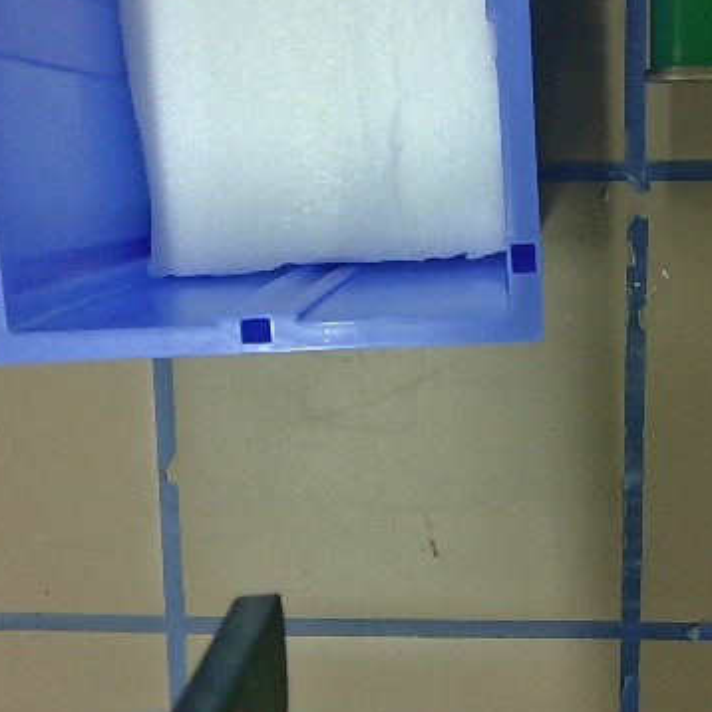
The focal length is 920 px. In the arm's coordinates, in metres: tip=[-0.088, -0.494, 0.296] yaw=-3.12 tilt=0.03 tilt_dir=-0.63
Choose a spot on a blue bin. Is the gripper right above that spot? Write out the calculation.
Blue bin: pixel (54, 197)
Spot straight below the gripper: (532, 341)
Offset right in the picture: about -0.185 m
Offset up in the picture: about 0.074 m
Picture right, in the arm's axes = (cos(yaw), sin(yaw)) = (cos(-3.12), sin(-3.12)) = (-1.000, -0.022)
Picture up, in the arm's axes = (-sin(yaw), cos(yaw)) = (0.022, -1.000)
Move = offset right * picture right + offset up * picture up = -0.185 * (-1.000, -0.022) + 0.074 * (0.022, -1.000) = (0.187, -0.070) m
New position = tip + move = (-0.088, -0.494) + (0.187, -0.070) = (0.099, -0.564) m
Length of the move = sqrt(0.187^2 + (-0.070)^2) = 0.200 m
Lined up (within 0.02 m)? 0.200 >= 0.02, so no
